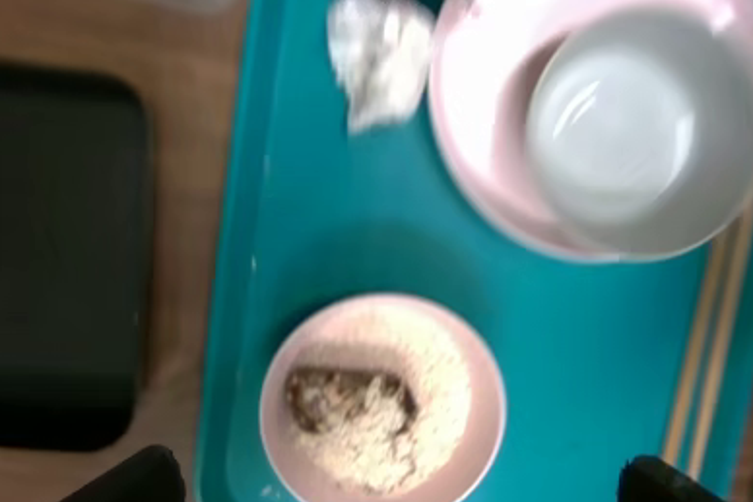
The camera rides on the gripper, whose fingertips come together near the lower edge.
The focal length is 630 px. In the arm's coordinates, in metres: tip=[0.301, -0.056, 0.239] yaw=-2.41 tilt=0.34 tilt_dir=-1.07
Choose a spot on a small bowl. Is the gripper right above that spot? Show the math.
Small bowl: at (385, 413)
Where the gripper would land: (364, 264)
Error right in the picture ≈ 0.010 m
Error up in the picture ≈ -0.075 m
Picture right, in the arm's axes = (cos(yaw), sin(yaw)) = (cos(-2.41), sin(-2.41)) = (-0.744, -0.668)
Picture up, in the arm's axes = (-sin(yaw), cos(yaw)) = (0.668, -0.744)
Move = error right * picture right + error up * picture up = 0.010 * (-0.744, -0.668) + (-0.075) * (0.668, -0.744) = (-0.058, 0.049) m
New position = tip + move = (0.301, -0.056) + (-0.058, 0.049) = (0.243, -0.007) m
Distance to move = sqrt((-0.058)^2 + 0.049^2) = 0.076 m
Lined up (within 0.02 m)? 0.076 >= 0.02, so no
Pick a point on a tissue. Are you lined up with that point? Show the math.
Tissue: at (379, 47)
Where the gripper would land: (364, 264)
Error right in the picture ≈ 0.006 m
Error up in the picture ≈ 0.107 m
Picture right, in the arm's axes = (cos(yaw), sin(yaw)) = (cos(-2.41), sin(-2.41)) = (-0.744, -0.668)
Picture up, in the arm's axes = (-sin(yaw), cos(yaw)) = (0.668, -0.744)
Move = error right * picture right + error up * picture up = 0.006 * (-0.744, -0.668) + 0.107 * (0.668, -0.744) = (0.067, -0.084) m
New position = tip + move = (0.301, -0.056) + (0.067, -0.084) = (0.368, -0.140) m
Distance to move = sqrt(0.067^2 + (-0.084)^2) = 0.107 m
Lined up (within 0.02 m)? 0.107 >= 0.02, so no
